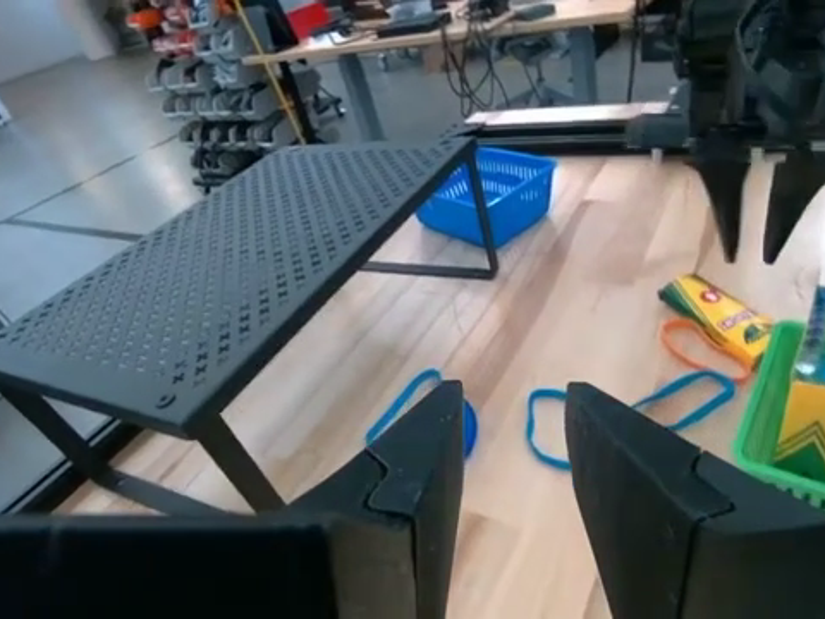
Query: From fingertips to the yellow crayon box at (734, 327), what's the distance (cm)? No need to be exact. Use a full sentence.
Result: Measured from the fingertips, the yellow crayon box at (734, 327) is 33 cm away.
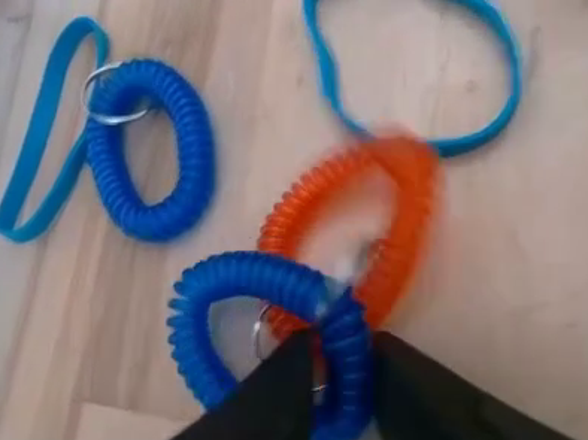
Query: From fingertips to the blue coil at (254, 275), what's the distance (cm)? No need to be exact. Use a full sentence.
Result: Measured from the fingertips, the blue coil at (254, 275) is 3 cm away.
